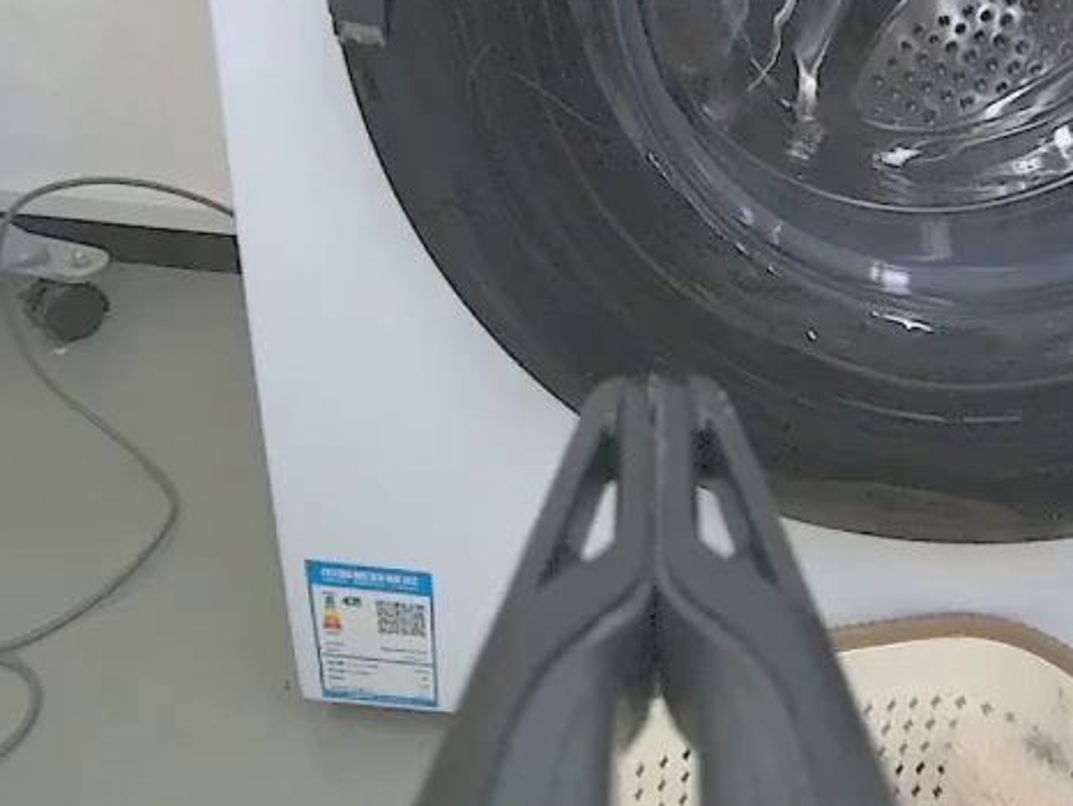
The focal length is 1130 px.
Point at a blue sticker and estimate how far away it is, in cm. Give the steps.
Position in the image: (369, 599)
Endpoints: (316, 635), (434, 635)
Apparent size = 434 - 316 = 118 px
Physical size ~ 6.7 cm
Depth = focal length * physical size / apparent size = 1130 * 6.7 / 118 = 64.2 cm
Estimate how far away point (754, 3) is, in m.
0.48
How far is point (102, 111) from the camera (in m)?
1.05
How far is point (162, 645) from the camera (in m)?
0.73
